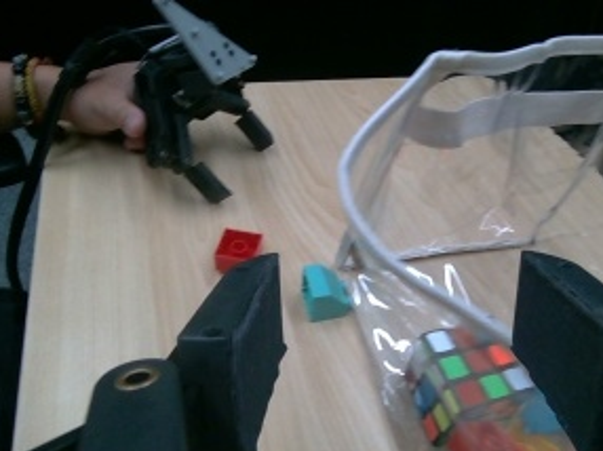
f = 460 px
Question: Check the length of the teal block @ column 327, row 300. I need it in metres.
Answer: 0.042

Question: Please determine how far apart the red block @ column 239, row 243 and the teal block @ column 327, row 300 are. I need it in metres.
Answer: 0.090

